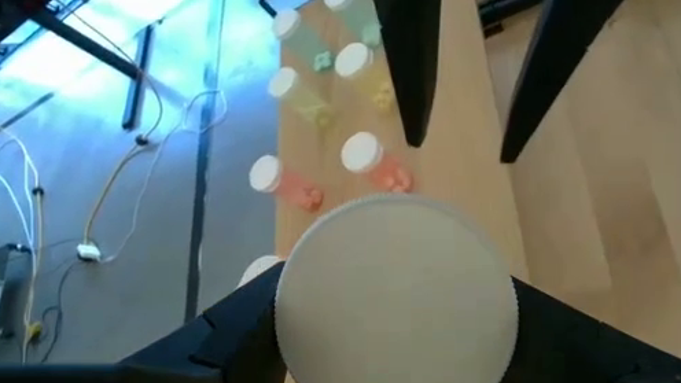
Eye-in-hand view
Input: How big is the gap between the gripper tips and the white cap located at (361, 150)? Measure in metres.
Output: 0.188 m
